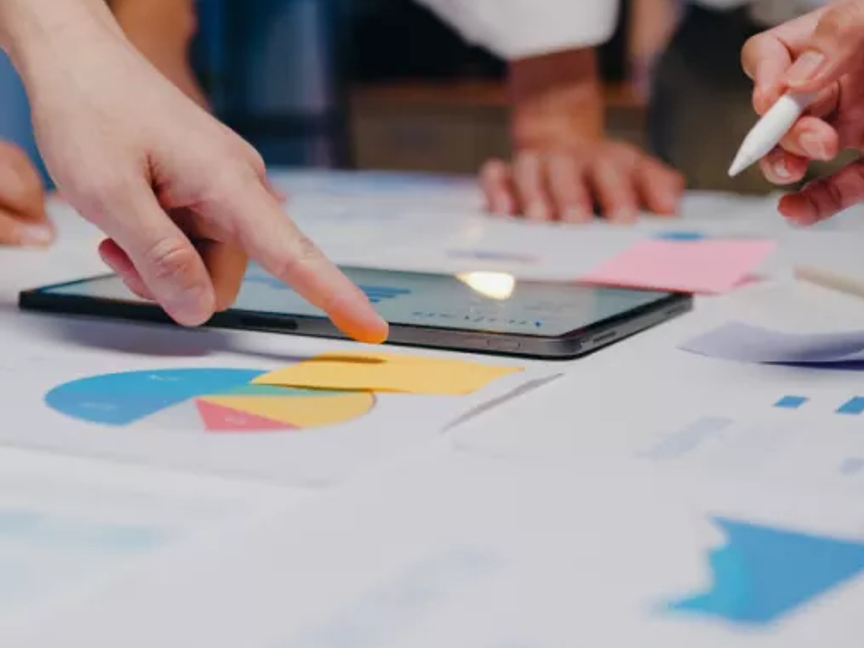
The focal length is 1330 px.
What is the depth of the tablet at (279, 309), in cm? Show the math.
Opposite edges: (50, 283), (656, 326)
Physical size ≈ 30.9 cm
Size in pixels = √((656 − 50)² + (326 − 283)²) = 608 px
Distance from the camera = focal length × physical size / size in pixels = 1330 × 30.9 / 608 = 67.6 cm
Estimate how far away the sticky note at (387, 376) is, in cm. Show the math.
Opposite edges: (256, 380), (520, 368)
Physical size ≈ 11.1 cm
Size in pixels = √((520 − 256)² + (380 − 368)²) = 264 px
Distance from the camera = focal length × physical size / size in pixels = 1330 × 11.1 / 264 = 55.9 cm
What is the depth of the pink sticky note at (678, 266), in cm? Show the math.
Opposite edges: (596, 268), (758, 268)
Physical size ≈ 10.4 cm
Size in pixels = 758 − 596 = 162 px
Distance from the camera = focal length × physical size / size in pixels = 1330 × 10.4 / 162 = 85.4 cm
